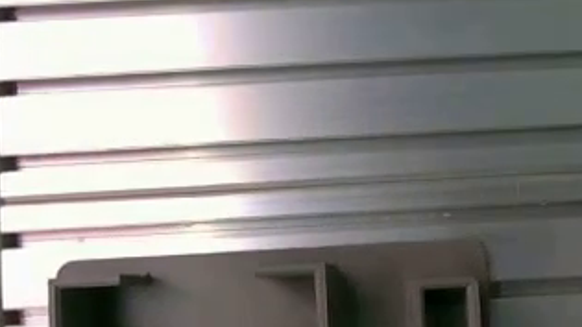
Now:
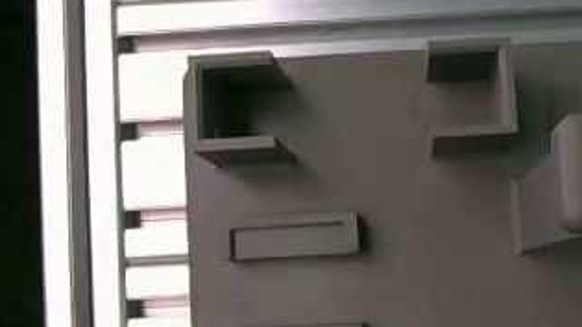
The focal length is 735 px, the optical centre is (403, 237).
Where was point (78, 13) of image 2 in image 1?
out of view
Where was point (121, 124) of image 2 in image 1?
[3, 312]
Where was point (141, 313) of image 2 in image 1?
out of view
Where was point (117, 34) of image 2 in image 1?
[0, 231]
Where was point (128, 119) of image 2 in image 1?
[10, 307]
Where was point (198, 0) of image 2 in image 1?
[71, 202]
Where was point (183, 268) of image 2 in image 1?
out of view
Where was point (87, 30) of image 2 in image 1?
out of view
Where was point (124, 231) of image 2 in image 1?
out of view
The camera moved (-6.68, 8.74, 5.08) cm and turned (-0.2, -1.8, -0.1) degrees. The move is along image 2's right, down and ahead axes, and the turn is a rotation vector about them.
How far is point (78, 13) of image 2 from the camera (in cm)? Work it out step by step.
In image 1: out of view, so can't triangulate
Estimated depth ~ 33.5 cm
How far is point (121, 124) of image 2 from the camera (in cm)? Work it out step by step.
In image 1: (3, 312)
Lens distortion: small
With the camera's turn undone = (3, 312) rotated by (0.2, 1.8, 0.1) degrees = (32, 308)
Parallax in y = 308 - 124 = 184 px
Pixels from centre = 308 - 237 = 71 px
Depth = (focal length * move down - pixels from centre * move ahead) / parallax = (735 * 8.74 - 71 * 5.08) / 184 = (6423.9 - 360.68) / 184 = 6063.22 / 184 = 33.0 cm
